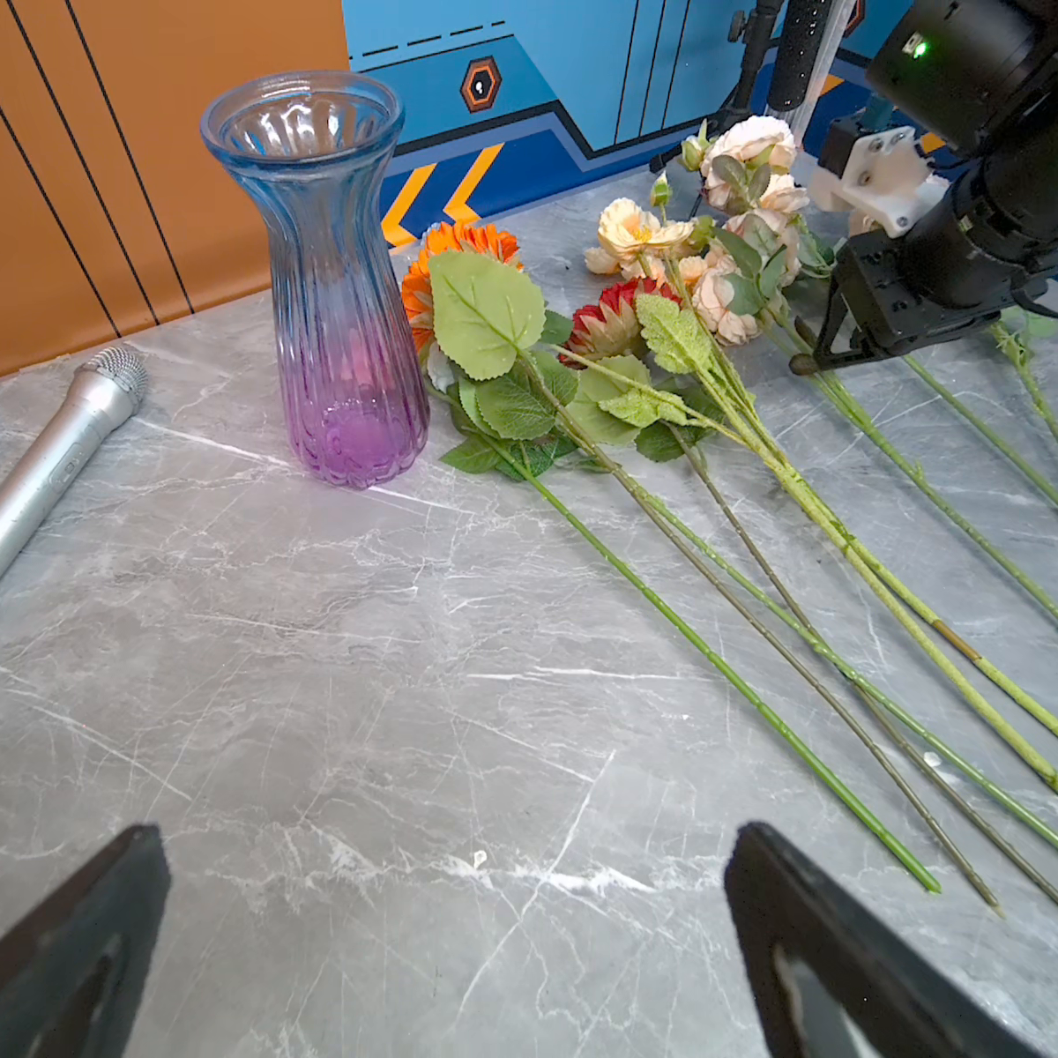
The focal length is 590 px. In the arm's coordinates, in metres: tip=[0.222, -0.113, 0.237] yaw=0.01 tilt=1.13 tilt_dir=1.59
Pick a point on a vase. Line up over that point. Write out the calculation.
Vase: pixel (301, 134)
Where the gripper would land: (462, 958)
Offset right in the picture ≈ -0.079 m
Offset up in the picture ≈ 0.334 m
Picture right, in the arm's axes = (cos(yaw), sin(yaw)) = (cos(0.01), sin(0.01)) = (1.000, 0.010)
Picture up, in the arm's axes = (-sin(yaw), cos(yaw)) = (-0.010, 1.000)
Move = offset right × picture right + offset up × picture up = -0.079 × (1.000, 0.010) + 0.334 × (-0.010, 1.000) = (-0.082, 0.333) m
Goal = tip + move = (0.222, -0.113) + (-0.082, 0.333) = (0.140, 0.220) m
Length of the move = √((-0.082)² + 0.333²) = 0.343 m
Already lined up (within 0.02 m)? 0.343 ≥ 0.02, so no
